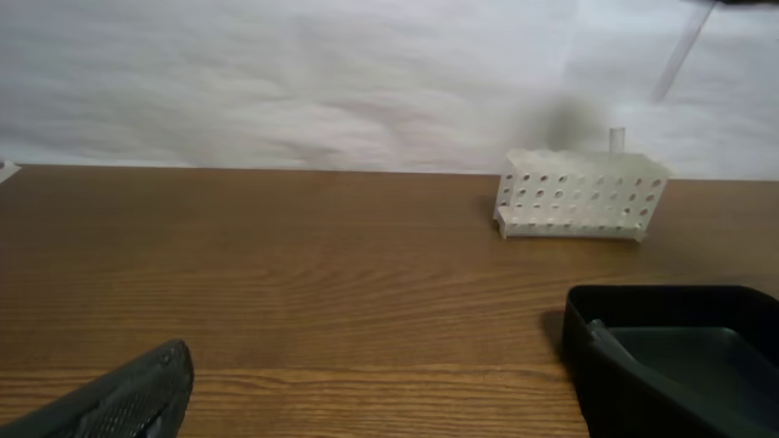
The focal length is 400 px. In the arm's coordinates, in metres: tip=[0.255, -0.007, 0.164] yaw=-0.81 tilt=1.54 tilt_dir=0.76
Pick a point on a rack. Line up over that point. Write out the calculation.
Rack: at (579, 194)
Going straight down, the gripper lands: below the image
Gap right in the image ≈ 0.215 m
Gap up in the image ≈ 0.363 m
Image right, in the arm's axes = (cos(yaw), sin(yaw)) = (cos(-0.81), sin(-0.81)) = (0.689, -0.724)
Image up, in the arm's axes = (-sin(yaw), cos(yaw)) = (0.724, 0.689)
Move = gap right · image right + gap up · image up = 0.215 · (0.689, -0.724) + 0.363 · (0.724, 0.689) = (0.411, 0.094) m
Target = tip + move = (0.255, -0.007) + (0.411, 0.094) = (0.666, 0.087) m
Length of the move = √(0.411² + 0.094²) = 0.422 m
Lined up before moving (within 0.02 m)? 0.422 ≥ 0.02, so no
